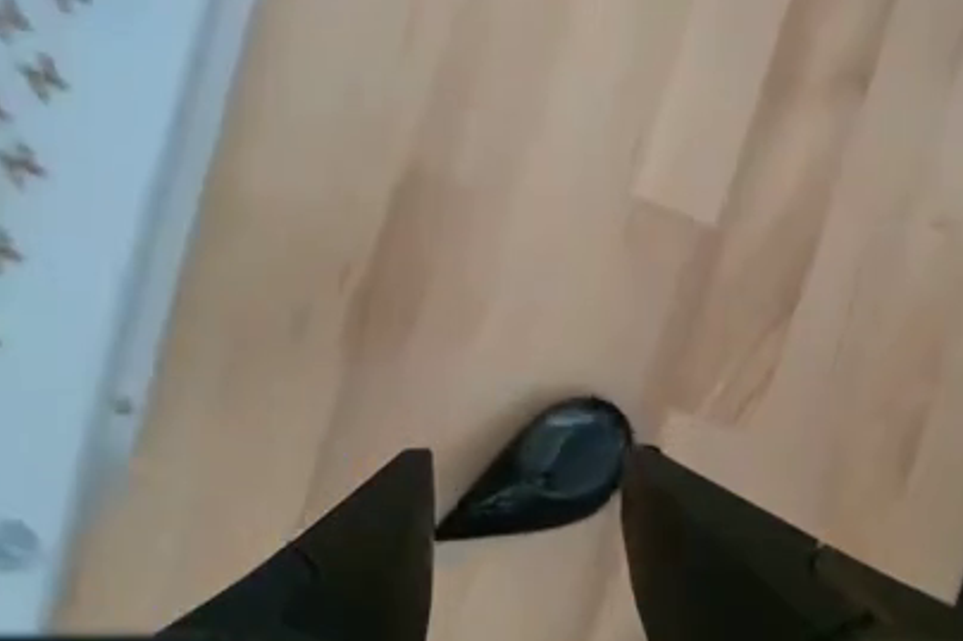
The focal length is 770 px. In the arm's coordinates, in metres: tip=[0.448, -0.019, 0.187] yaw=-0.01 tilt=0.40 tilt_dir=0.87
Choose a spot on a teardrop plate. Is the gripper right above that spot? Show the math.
Teardrop plate: pixel (535, 468)
Going straight down, the gripper lands at: (362, 386)
Gap right in the image ≈ 0.065 m
Gap up in the image ≈ -0.032 m
Image right, in the arm's axes = (cos(yaw), sin(yaw)) = (cos(-0.01), sin(-0.01)) = (1.000, -0.010)
Image up, in the arm's axes = (-sin(yaw), cos(yaw)) = (0.010, 1.000)
Move = gap right × image right + gap up × image up = 0.065 × (1.000, -0.010) + (-0.032) × (0.010, 1.000) = (0.065, -0.033) m
Goal = tip + move = (0.448, -0.019) + (0.065, -0.033) = (0.513, -0.052) m
Length of the move = √(0.065² + (-0.033)²) = 0.073 m
Lined up (within 0.02 m)? 0.073 ≥ 0.02, so no
